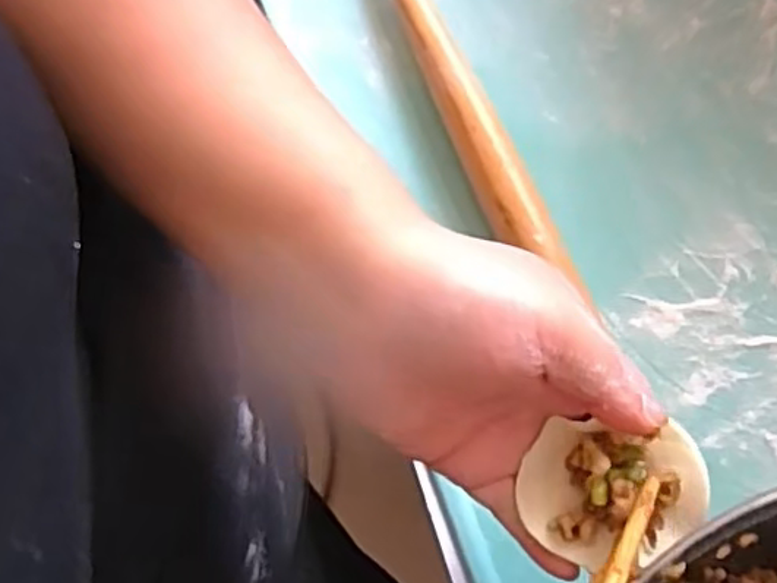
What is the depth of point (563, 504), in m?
0.274
